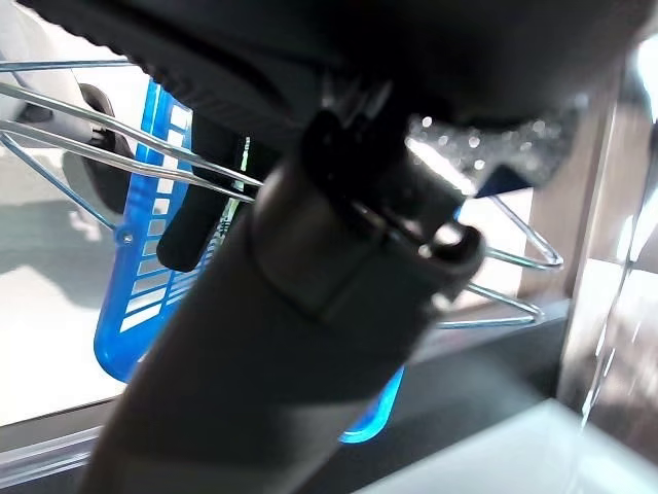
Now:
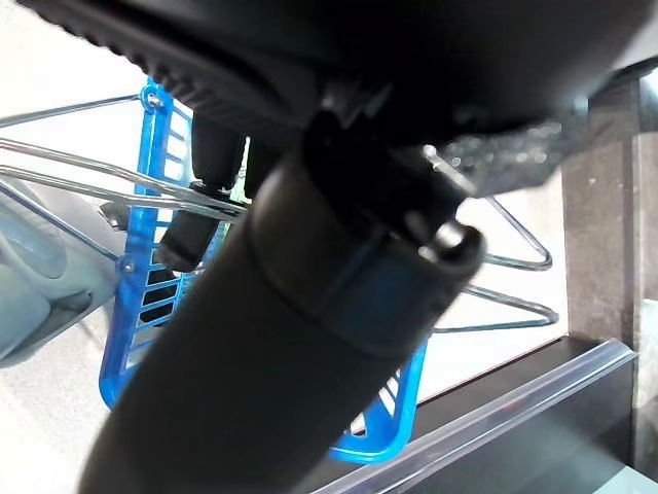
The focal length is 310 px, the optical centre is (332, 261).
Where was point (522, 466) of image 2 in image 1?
[449, 388]
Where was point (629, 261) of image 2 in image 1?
[582, 225]
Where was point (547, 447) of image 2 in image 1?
[474, 375]
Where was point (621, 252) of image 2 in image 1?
[576, 216]
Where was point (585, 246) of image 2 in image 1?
[547, 208]
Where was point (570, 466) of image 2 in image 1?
[493, 397]
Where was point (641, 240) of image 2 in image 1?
[595, 205]
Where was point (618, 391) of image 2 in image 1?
[549, 340]
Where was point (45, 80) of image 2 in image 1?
out of view
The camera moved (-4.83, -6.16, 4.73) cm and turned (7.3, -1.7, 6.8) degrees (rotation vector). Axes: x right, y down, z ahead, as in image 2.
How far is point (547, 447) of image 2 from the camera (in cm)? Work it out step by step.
In image 1: (474, 375)
Lens distortion: small
Without the rotation = (474, 375) rotated by (-7.3, 1.7, -6.8) degrees = (509, 404)
Disparity in y = 404 - 447 = -43 px
Pixels from centre = 404 - 261 = 143 px
Depth = (focal length * move down - pixels from centre * move ahead) / disparity = (310 * (-6.16) - 143 * 4.73) / (-43) = (-1909.6 - 676.39) / (-43) = -2585.99 / (-43) = 60.1 cm
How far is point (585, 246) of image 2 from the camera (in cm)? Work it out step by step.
In image 1: (547, 208)
Lens distortion: small
Without the rotation = (547, 208) rotated by (-7.3, 1.7, -6.8) degrees = (551, 222)
Disparity in x = 551 - 585 = -34 px
Pixels from centre = 551 - 332 = 219 px
Depth = (focal length * move right - pixels from centre * move ahead) / disparity = (310 * (-4.83) - 219 * 4.73) / (-34) = (-1497.3 - 1035.87) / (-34) = -2533.17 / (-34) = 74.5 cm
